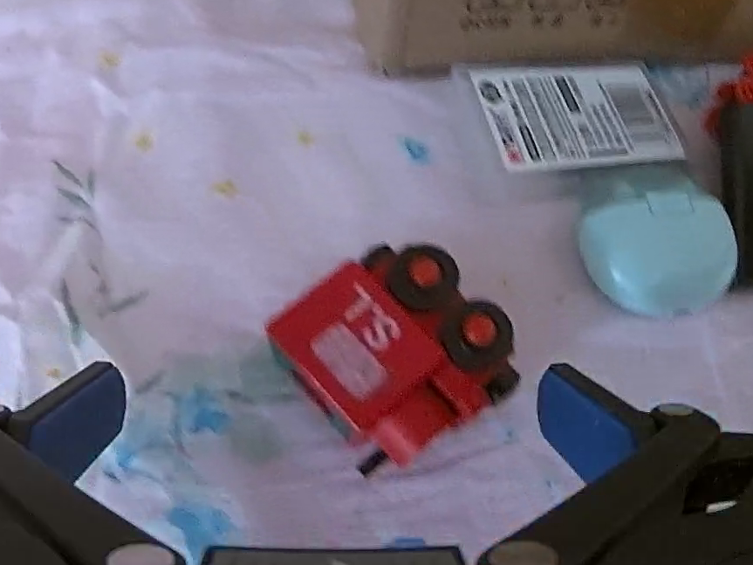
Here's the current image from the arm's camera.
How wide do my fingers need to spread to hold the red toy truck near (385, 344)? Answer in a sentence. -> The red toy truck near (385, 344) measures 1.8 inches across.
